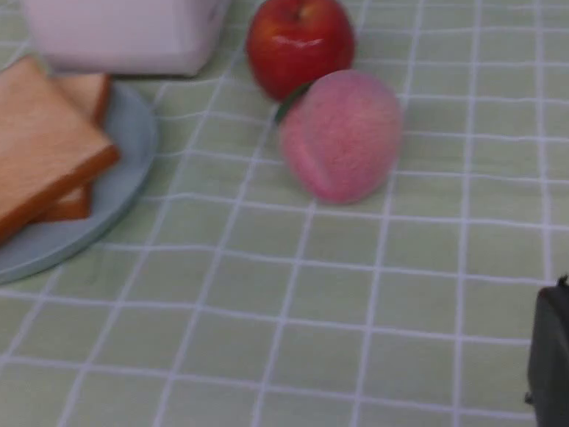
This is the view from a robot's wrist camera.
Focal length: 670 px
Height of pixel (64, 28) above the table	6.1 cm
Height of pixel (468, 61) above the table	0.0 cm
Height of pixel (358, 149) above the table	5.2 cm
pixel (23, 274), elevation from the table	0.0 cm
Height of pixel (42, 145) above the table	3.8 cm
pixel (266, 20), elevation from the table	6.8 cm
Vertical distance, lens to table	32.9 cm
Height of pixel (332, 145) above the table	5.4 cm
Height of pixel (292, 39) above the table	6.2 cm
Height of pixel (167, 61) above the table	3.2 cm
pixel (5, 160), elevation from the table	3.6 cm
